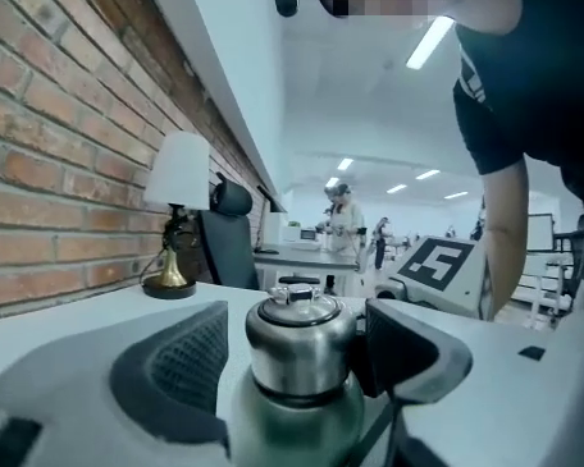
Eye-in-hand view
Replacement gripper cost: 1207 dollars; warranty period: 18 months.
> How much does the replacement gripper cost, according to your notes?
The replacement gripper costs 1207 dollars.
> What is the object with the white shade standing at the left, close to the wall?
A table lamp.
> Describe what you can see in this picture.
Your gripper is around a metal-topped bottle on a white table, with a lamp by a brick wall, a person leaning in at the right, and other people working in a bright room behind.
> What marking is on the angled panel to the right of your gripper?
It has a black square with a white blocky pattern inside, like a fiducial marker.
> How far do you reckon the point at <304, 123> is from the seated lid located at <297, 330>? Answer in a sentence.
The Euclidean distance from the point at <304, 123> to the seated lid located at <297, 330> measures 3.04 meters.
